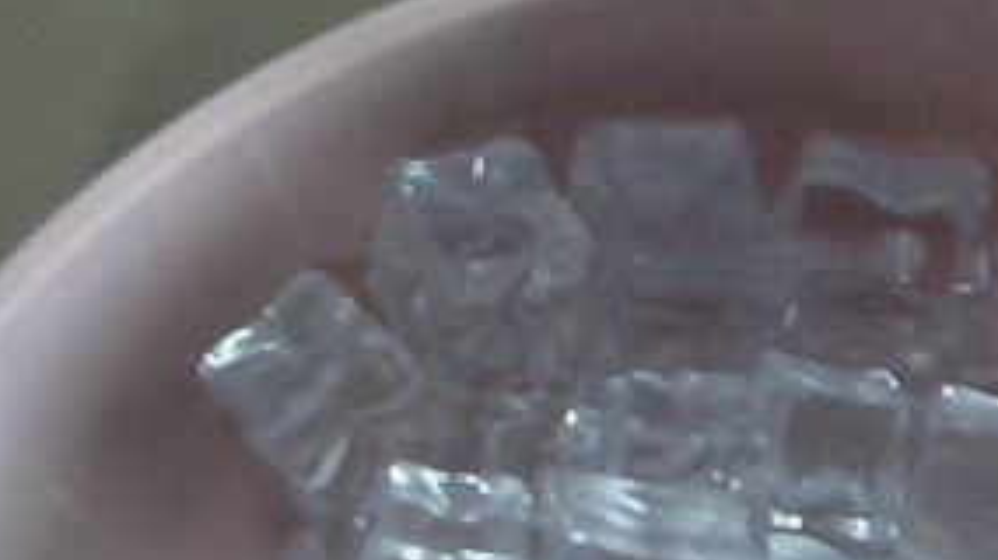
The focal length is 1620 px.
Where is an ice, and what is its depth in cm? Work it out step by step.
Position in the image: (309, 372)
Edges: (251, 443), (375, 319)
Span in the image = sqrt((375 - 251)^2 + (443 - 319)^2) = 175 px
Real span ≈ 2.1 cm
Distance = focal length * real span / span in the image = 1620 * 2.1 / 175 = 19.4 cm
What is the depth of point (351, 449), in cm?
18.9
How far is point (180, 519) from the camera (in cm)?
19.2
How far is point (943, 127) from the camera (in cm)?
18.6
